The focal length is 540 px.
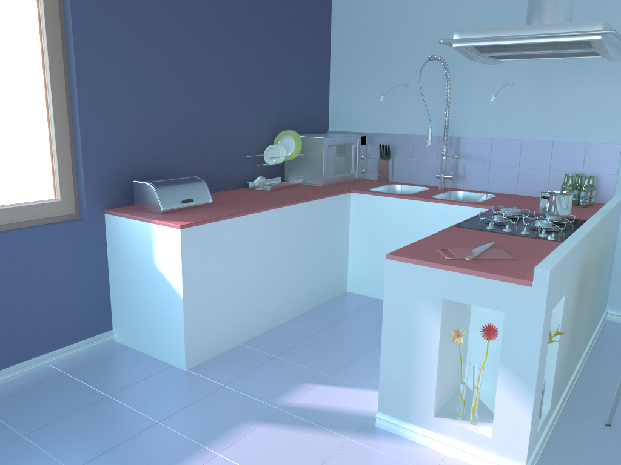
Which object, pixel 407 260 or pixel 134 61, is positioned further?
pixel 134 61

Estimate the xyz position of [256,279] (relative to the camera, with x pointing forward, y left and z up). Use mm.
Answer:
(3061, 305, -268)

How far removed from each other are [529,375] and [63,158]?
2327mm

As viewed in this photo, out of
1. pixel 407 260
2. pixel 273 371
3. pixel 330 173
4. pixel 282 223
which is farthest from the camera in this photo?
pixel 330 173

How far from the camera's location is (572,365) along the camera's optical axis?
8.33 feet

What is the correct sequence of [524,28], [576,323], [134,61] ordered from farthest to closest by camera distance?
[134,61] > [576,323] > [524,28]

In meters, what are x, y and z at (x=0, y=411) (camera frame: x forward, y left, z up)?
(2.32, 1.34, -0.77)

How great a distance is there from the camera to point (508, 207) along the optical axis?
3186 mm

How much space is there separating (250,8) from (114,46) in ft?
3.61

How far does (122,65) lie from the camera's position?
284cm

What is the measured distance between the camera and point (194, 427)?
2.24 metres

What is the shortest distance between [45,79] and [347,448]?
7.20 feet

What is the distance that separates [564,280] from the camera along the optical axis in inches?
79.1

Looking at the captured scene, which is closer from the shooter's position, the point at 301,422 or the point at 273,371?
the point at 301,422

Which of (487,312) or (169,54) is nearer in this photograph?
(487,312)

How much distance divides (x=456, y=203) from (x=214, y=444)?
203 cm

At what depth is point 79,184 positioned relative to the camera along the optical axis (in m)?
2.79

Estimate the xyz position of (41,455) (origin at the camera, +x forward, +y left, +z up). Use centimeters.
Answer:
(204, 102, -85)

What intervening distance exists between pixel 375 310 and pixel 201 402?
1496mm

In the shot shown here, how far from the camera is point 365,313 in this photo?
3.52 meters

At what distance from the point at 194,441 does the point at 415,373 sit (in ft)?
3.01

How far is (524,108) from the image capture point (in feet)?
11.7

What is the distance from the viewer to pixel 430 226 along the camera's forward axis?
3460 mm
